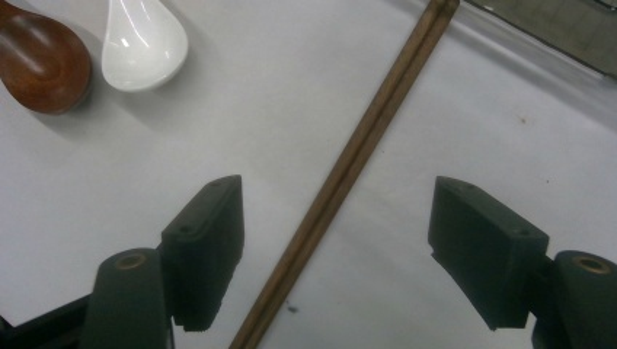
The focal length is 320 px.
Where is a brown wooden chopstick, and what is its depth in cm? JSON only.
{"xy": [431, 25], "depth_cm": 16.4}
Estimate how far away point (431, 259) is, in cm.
14.7
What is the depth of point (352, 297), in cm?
14.4
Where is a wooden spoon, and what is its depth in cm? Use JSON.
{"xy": [45, 67], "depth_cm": 14.5}
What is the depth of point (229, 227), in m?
0.084
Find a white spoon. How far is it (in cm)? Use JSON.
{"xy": [146, 41], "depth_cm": 15.3}
